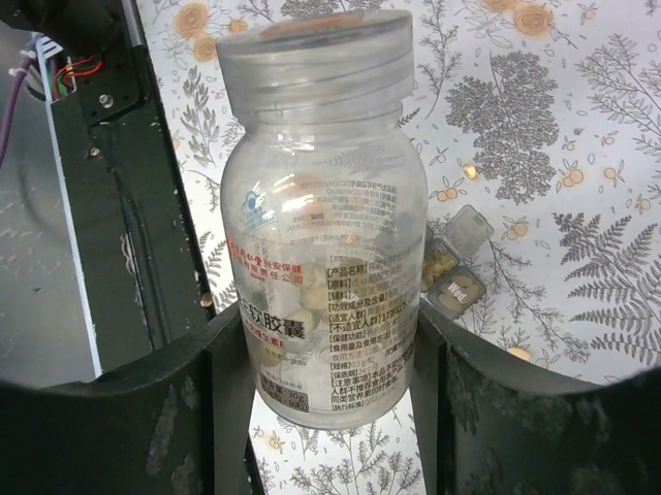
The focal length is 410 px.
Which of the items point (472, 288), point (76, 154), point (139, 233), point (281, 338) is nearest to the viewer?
point (281, 338)

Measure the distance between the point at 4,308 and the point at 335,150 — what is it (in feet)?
1.624

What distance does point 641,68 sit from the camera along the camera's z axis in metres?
0.318

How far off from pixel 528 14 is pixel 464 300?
0.832ft

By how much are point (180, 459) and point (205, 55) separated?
43.0 cm

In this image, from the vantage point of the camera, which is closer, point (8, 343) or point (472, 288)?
point (472, 288)

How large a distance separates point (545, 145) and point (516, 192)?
0.045 meters

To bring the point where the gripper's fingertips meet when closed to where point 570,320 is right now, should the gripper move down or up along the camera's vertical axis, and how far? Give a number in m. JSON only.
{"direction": "down", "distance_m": 0.033}

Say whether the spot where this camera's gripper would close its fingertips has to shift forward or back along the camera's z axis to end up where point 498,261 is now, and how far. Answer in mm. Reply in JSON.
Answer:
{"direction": "forward", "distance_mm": 173}

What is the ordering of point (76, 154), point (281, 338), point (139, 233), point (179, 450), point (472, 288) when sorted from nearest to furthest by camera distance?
point (179, 450), point (281, 338), point (472, 288), point (139, 233), point (76, 154)

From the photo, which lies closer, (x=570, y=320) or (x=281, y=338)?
(x=281, y=338)

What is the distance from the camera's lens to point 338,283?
86 mm

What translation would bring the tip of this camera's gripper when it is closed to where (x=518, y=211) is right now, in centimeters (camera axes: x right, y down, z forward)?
(15.0, -5.1, 17.4)

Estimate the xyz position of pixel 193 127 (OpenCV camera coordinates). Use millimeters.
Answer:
(-141, -125, 403)

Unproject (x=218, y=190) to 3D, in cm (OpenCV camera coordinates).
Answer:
(-11.1, -5.9, 38.7)

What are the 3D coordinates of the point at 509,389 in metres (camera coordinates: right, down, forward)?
(0.027, 0.022, 0.063)

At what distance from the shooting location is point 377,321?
0.094 m

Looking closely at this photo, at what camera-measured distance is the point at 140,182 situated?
0.404m

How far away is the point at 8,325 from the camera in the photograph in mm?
417

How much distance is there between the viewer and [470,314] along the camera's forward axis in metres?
0.321

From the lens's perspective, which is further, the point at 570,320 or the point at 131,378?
the point at 570,320

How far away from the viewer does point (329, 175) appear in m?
0.079

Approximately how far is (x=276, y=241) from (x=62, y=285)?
16.58 inches

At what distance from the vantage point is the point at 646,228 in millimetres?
302

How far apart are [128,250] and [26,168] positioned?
0.565 ft

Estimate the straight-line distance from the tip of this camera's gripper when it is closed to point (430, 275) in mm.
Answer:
189

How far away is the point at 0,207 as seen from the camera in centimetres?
44.1
